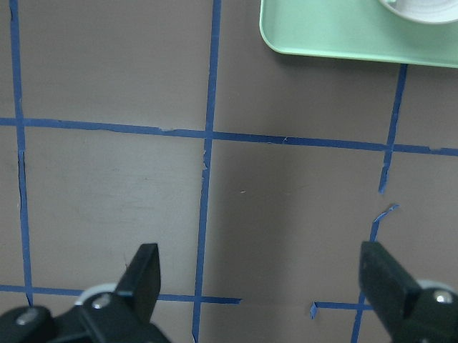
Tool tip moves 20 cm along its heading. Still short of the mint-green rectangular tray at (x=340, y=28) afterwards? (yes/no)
yes
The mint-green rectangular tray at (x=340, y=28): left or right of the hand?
right
